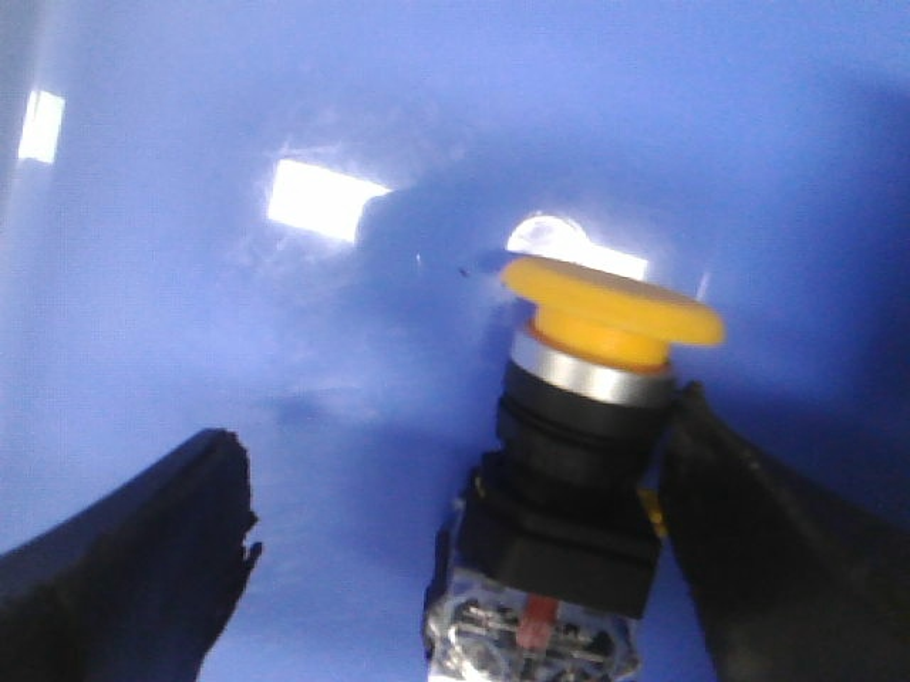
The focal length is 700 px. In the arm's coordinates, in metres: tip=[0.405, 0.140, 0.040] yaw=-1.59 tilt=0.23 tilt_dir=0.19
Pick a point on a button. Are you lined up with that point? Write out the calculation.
Button: pixel (576, 469)
Going straight down, the gripper lands at: (454, 494)
Offset right in the picture ≈ 0.020 m
Offset up in the picture ≈ 0.008 m
Picture right, in the arm's axes = (cos(yaw), sin(yaw)) = (cos(-1.59), sin(-1.59)) = (-0.019, -1.000)
Picture up, in the arm's axes = (-sin(yaw), cos(yaw)) = (1.000, -0.019)
Move = offset right × picture right + offset up × picture up = 0.020 × (-0.019, -1.000) + 0.008 × (1.000, -0.019) = (0.008, -0.020) m
Goal = tip + move = (0.405, 0.140) + (0.008, -0.020) = (0.413, 0.120) m
Length of the move = √(0.008² + (-0.020)²) = 0.022 m
Lined up (within 0.02 m)? 0.022 ≥ 0.02, so no
